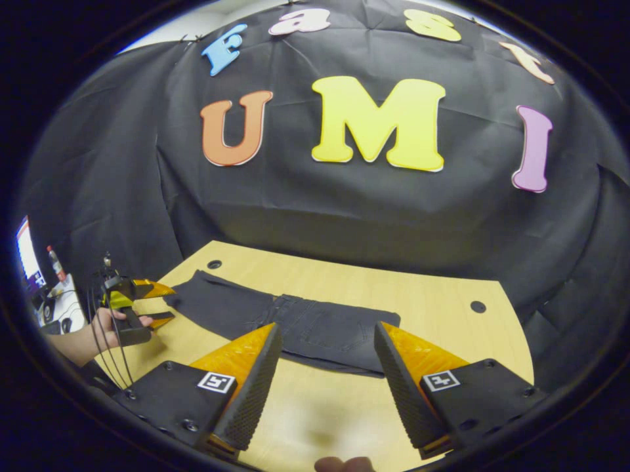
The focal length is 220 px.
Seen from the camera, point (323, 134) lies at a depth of 49.8 cm.
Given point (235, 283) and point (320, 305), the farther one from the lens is point (235, 283).
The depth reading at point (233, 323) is 42.3 cm.
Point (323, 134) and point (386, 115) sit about 17.7 cm from each other.
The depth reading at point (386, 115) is 42.5 cm.
